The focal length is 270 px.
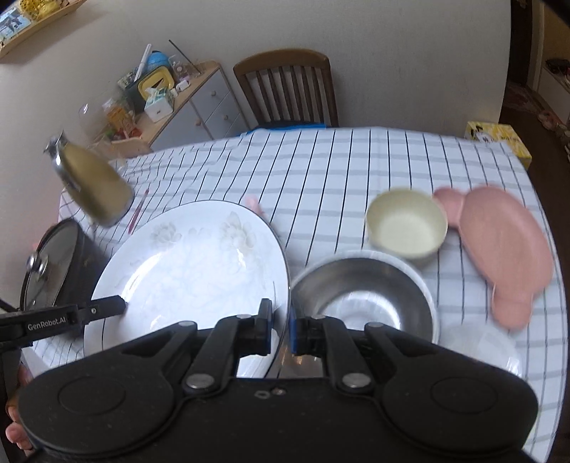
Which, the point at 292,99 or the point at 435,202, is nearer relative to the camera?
the point at 435,202

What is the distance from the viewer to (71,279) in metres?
0.369

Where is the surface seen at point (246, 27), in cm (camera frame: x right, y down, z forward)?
(-14.0, -89.3, 82.7)

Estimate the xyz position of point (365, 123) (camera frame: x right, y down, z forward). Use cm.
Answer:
(40.7, -56.8, 112.8)

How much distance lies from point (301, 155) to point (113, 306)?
1.443 ft

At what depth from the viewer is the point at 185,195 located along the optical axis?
0.557m

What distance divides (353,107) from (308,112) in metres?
0.211

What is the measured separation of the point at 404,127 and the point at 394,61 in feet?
1.141

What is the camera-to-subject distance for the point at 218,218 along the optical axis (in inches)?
8.08

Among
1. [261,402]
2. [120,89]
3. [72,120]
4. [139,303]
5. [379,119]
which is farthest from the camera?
[379,119]

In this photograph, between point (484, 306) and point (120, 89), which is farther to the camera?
point (120, 89)

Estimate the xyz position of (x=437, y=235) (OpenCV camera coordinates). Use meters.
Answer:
(0.212, -0.010, 0.311)

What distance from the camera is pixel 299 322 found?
103mm

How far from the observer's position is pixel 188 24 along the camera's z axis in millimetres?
822

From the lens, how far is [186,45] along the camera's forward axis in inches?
36.38

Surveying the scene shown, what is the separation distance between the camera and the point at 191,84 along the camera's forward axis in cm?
94.0

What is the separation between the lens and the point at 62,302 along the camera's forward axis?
35.2cm

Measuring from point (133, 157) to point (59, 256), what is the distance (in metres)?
0.485

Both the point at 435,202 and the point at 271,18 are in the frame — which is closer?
the point at 435,202

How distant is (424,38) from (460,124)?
45.4 cm

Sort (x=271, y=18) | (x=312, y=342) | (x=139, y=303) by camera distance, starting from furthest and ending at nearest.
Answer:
(x=271, y=18), (x=139, y=303), (x=312, y=342)

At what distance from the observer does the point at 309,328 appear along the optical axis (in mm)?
99

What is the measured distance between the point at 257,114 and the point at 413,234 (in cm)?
108.3
